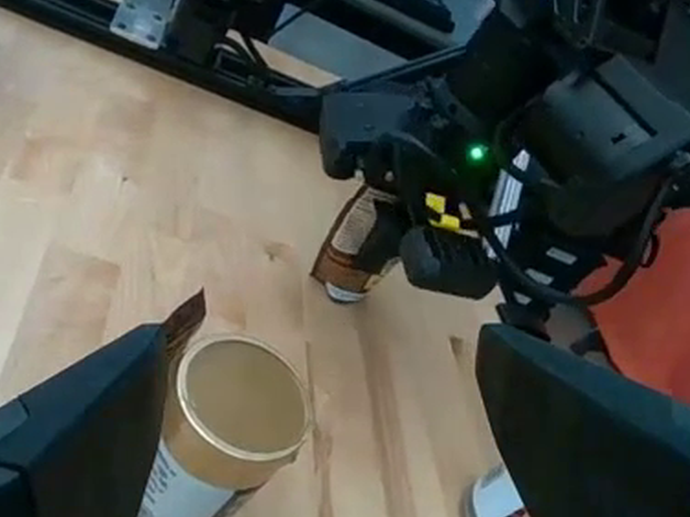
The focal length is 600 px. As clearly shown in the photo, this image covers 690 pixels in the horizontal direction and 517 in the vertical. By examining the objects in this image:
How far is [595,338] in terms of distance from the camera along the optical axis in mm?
2417

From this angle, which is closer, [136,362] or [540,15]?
[136,362]

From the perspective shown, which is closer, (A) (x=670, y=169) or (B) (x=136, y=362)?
(B) (x=136, y=362)

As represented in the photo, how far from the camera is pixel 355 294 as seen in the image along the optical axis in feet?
1.582

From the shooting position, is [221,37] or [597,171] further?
[221,37]

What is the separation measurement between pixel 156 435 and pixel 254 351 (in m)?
0.152

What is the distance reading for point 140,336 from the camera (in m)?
0.096

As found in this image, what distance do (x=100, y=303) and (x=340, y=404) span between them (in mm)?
173

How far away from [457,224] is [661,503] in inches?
12.48

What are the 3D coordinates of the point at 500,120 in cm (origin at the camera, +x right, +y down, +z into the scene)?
(8.7, -7.9, 35.4)

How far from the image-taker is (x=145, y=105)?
53.5 centimetres

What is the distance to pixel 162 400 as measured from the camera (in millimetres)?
100

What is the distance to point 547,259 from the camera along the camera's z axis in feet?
2.711

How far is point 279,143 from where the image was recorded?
607 millimetres

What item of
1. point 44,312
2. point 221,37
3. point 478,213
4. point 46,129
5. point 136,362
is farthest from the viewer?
point 221,37

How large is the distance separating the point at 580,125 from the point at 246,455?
0.733ft

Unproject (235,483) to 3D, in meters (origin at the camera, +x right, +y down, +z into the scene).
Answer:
(-0.042, 0.086, 0.224)

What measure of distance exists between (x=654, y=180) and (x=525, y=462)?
0.256m

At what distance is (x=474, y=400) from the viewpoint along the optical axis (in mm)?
486

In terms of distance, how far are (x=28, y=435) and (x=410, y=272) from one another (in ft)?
0.993

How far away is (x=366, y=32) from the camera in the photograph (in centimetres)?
91.7

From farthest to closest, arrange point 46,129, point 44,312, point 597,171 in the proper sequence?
point 46,129
point 44,312
point 597,171

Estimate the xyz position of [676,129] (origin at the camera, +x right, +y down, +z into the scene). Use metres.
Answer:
(0.152, -0.060, 0.296)
